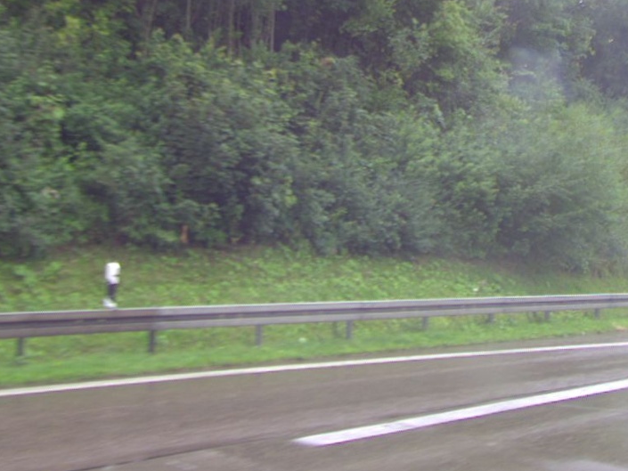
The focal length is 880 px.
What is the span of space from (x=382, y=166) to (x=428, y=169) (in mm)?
1747

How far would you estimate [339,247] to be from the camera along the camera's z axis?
21347 mm

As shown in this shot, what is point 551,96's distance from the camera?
143ft

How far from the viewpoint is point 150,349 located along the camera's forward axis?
1208 cm

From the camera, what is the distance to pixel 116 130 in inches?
689

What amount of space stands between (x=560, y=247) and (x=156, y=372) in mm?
17496

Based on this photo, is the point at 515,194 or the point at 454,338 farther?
the point at 515,194

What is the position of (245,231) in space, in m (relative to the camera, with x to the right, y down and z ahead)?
(-1.56, -0.07, 19.65)

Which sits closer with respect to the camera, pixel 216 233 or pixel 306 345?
pixel 306 345

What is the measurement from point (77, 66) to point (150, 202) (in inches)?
170

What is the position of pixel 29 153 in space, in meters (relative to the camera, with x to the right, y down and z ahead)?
(-5.19, -1.45, 15.73)

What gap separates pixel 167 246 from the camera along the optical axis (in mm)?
17583

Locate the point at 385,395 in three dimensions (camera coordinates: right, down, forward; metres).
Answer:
(0.73, 1.62, 9.35)

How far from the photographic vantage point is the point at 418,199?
2284 centimetres

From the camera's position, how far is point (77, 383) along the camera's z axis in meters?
9.78

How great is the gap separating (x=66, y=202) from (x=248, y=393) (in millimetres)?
8286

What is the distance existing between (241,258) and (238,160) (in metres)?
2.01

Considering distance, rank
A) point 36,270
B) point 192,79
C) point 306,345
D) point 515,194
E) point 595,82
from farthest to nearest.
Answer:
1. point 595,82
2. point 515,194
3. point 192,79
4. point 36,270
5. point 306,345

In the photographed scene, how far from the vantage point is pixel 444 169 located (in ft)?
78.2

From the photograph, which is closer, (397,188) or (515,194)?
(397,188)

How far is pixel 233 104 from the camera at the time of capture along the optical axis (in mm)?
20348

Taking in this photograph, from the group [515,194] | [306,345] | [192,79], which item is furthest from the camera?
[515,194]

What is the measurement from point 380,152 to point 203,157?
6.50m
